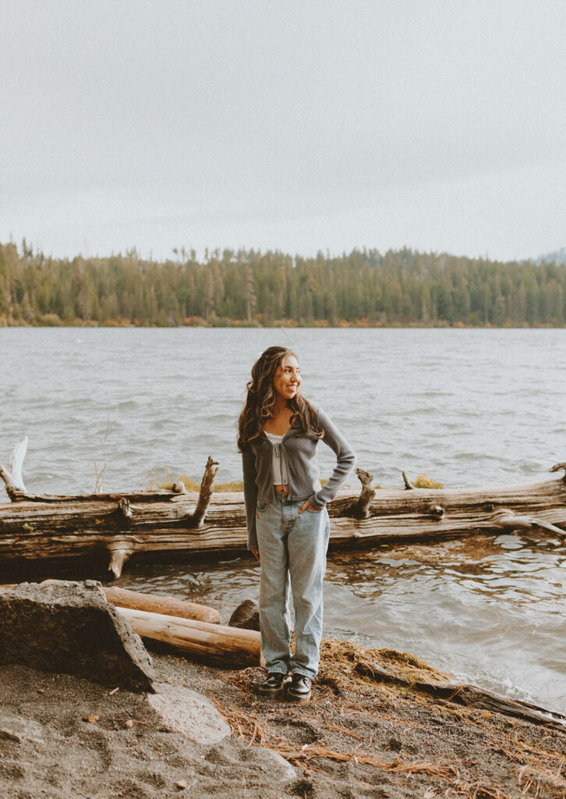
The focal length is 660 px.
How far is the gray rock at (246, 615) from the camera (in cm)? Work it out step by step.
Edges: (248, 599), (248, 629)
Real size ≈ 26.8 cm
Apparent size = 629 − 599 = 30 px
Depth = focal length × real size ÷ apparent size = 660 × 26.8 ÷ 30 = 589.6 cm
